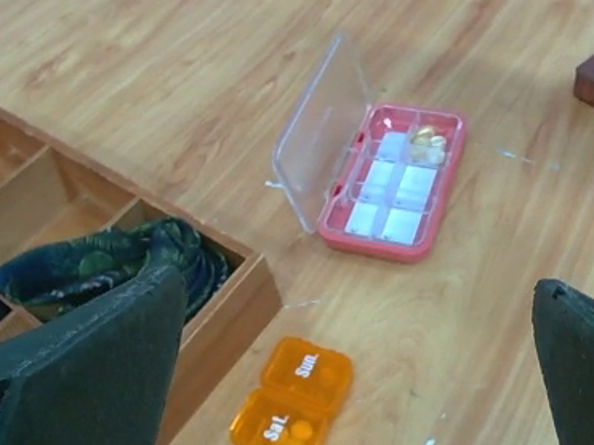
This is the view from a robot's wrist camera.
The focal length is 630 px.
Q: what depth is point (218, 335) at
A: approximately 30.8 cm
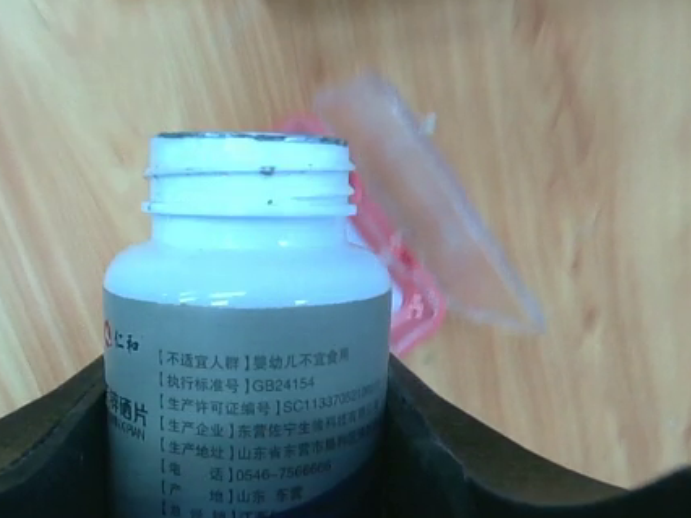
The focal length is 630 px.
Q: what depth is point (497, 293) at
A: approximately 31.3 cm
